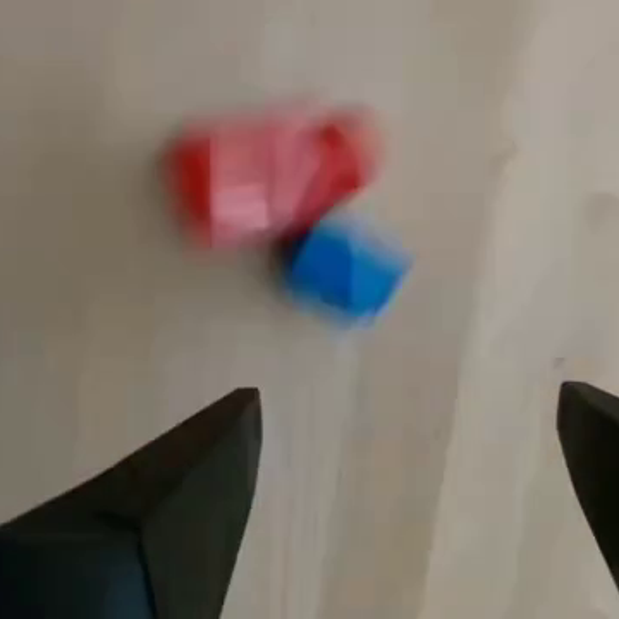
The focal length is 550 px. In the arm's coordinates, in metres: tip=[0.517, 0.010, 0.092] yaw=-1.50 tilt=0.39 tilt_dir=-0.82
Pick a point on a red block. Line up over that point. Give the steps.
Red block: at (267, 171)
Going straight down, the gripper lands at: (299, 333)
Gap right in the image ≈ -0.016 m
Gap up in the image ≈ 0.053 m
Image right, in the arm's axes = (cos(yaw), sin(yaw)) = (cos(-1.50), sin(-1.50)) = (0.071, -0.997)
Image up, in the arm's axes = (-sin(yaw), cos(yaw)) = (0.997, 0.071)
Move = gap right * image right + gap up * image up = -0.016 * (0.071, -0.997) + 0.053 * (0.997, 0.071) = (0.052, 0.020) m
Goal = tip + move = (0.517, 0.010) + (0.052, 0.020) = (0.569, 0.030) m
Length of the move = sqrt(0.052^2 + 0.020^2) = 0.056 m
Lined up already (within 0.02 m)? 0.056 >= 0.02, so no
